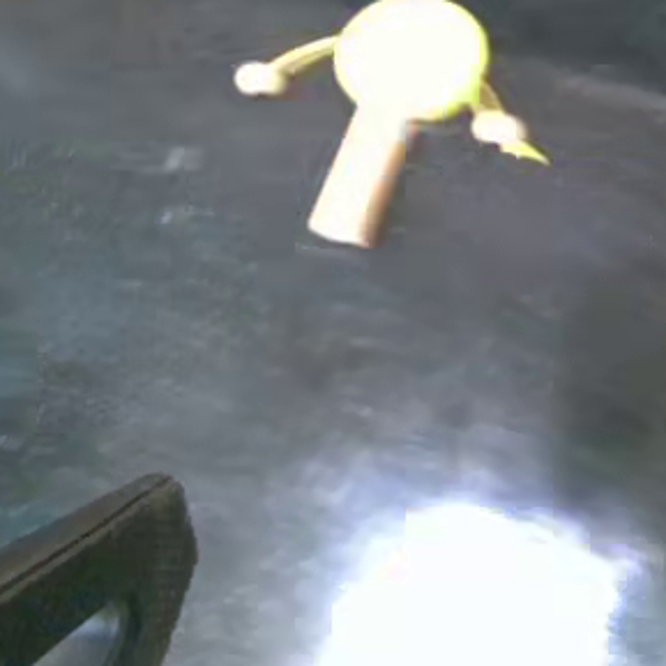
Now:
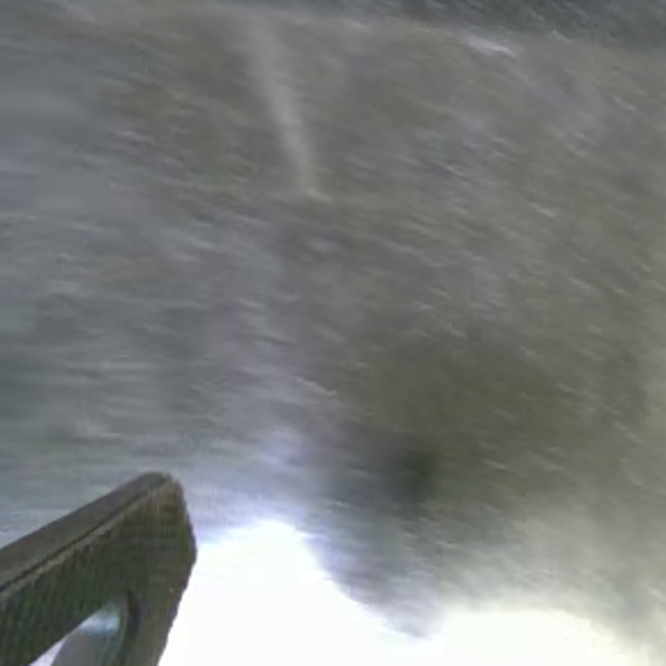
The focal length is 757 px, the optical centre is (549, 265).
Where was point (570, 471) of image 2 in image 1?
out of view
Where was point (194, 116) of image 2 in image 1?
out of view
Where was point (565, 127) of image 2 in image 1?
out of view
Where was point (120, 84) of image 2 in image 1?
out of view
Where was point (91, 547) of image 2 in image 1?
on the gripper
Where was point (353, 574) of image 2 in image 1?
out of view
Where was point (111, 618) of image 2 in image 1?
on the gripper
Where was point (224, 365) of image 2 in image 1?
out of view
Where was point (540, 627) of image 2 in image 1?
out of view
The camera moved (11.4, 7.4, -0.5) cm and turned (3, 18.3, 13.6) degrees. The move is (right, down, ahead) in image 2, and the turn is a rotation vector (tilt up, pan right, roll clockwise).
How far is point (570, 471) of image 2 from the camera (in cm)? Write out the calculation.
Match in image 1: out of view, so can't triangulate
Depth by eye: about 27.5 cm
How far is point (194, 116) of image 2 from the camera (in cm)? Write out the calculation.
Match in image 1: out of view, so can't triangulate
Depth by eye: about 28.7 cm
